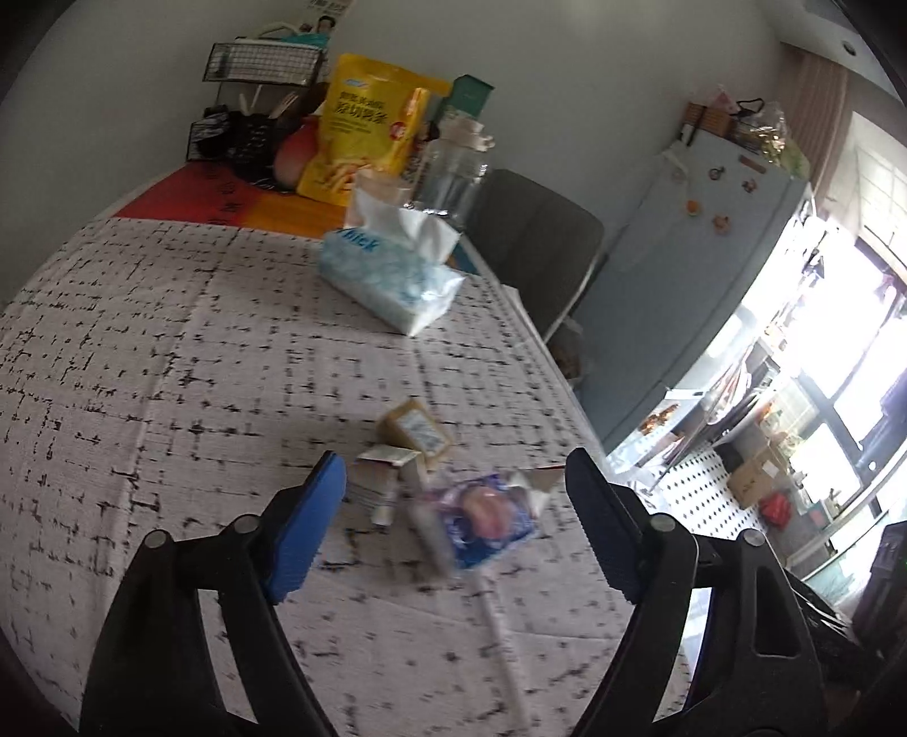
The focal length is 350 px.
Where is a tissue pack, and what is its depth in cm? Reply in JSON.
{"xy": [407, 290], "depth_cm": 33.7}
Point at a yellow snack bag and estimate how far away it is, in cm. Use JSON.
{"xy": [376, 103], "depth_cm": 47.7}
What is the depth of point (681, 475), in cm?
172.2
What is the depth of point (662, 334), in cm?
101.0
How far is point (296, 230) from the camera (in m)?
0.436
